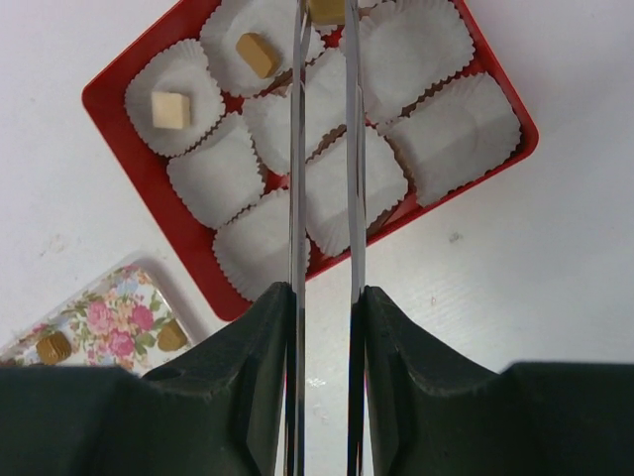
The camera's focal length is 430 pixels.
If the left and right halves of the photo were swapped, would the part of the flower-patterned tray at pixel (110, 321) end up in the left half? -> no
To set a cup down right next to the flower-patterned tray at pixel (110, 321), which side of the image should it go on, left or right? -> left
